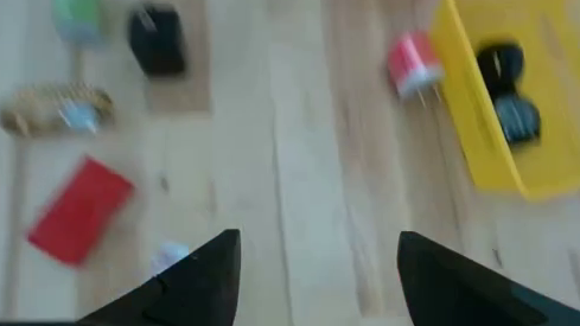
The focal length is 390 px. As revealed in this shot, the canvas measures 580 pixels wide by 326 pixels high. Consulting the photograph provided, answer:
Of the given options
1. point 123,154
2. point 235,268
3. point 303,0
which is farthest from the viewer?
point 303,0

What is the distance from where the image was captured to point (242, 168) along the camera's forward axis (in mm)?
266

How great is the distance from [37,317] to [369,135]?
24.6cm

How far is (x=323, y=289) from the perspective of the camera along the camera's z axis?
0.814ft

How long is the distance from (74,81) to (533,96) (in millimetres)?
343

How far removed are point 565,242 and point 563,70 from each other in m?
0.128

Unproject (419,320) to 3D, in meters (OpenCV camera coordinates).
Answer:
(0.031, 0.038, 0.091)

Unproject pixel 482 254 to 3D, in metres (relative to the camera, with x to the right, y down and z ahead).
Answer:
(0.133, 0.063, 0.265)

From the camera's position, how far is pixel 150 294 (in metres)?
0.067

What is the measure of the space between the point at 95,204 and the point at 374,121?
0.645 ft

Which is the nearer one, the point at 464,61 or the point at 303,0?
the point at 464,61

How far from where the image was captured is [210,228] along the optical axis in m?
0.252

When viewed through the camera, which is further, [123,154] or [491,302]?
[123,154]

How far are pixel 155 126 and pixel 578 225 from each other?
0.310 metres

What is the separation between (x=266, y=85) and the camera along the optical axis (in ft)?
0.938

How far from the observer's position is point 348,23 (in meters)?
0.308

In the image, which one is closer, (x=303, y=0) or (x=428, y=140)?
(x=428, y=140)

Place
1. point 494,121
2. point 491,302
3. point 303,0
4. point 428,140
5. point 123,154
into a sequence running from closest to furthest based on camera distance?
point 491,302 → point 494,121 → point 123,154 → point 428,140 → point 303,0

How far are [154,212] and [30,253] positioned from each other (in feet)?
0.261

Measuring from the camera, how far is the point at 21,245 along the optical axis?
0.237 m

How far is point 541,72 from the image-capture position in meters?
0.308

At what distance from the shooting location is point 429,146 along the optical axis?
0.285 m

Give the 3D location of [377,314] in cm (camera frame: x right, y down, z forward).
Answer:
(5.7, 9.8, 24.7)
